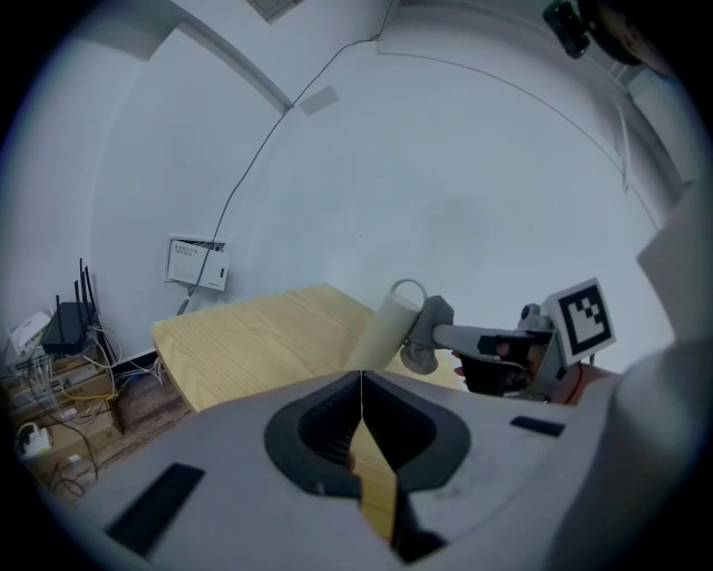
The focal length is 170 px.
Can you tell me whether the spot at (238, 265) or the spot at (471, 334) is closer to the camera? the spot at (471, 334)
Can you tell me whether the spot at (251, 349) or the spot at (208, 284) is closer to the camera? the spot at (251, 349)
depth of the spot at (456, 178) 52 centimetres
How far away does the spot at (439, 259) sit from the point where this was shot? 58 centimetres
